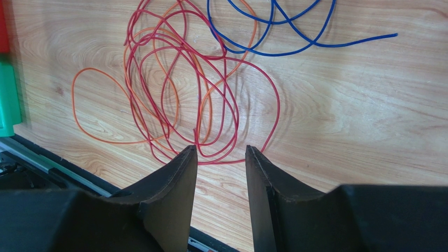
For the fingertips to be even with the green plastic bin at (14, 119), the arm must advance 0.171m.
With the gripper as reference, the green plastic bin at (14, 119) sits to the left.
